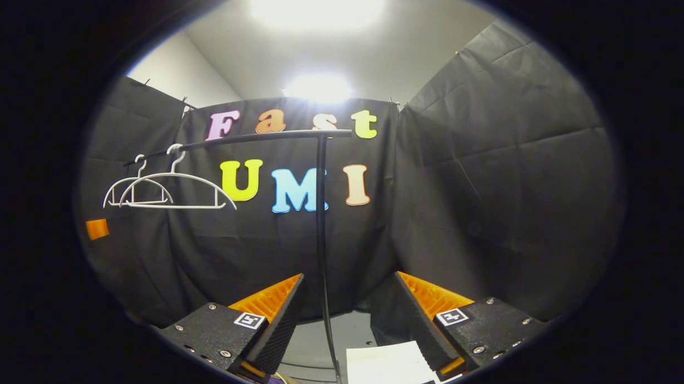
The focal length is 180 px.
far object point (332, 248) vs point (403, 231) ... point (332, 248)
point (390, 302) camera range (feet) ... 3.4
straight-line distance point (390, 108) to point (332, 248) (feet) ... 4.5
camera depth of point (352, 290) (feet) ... 4.1
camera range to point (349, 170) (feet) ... 4.1
